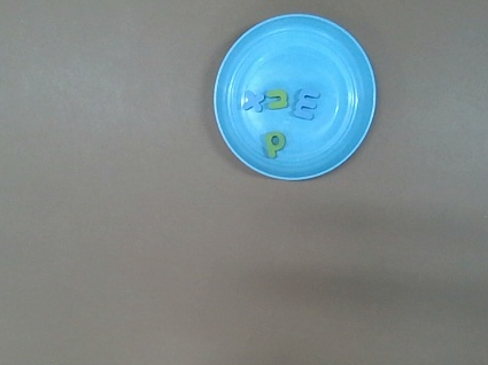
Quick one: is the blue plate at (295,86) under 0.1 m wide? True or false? False
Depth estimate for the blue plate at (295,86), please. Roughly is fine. 56 cm
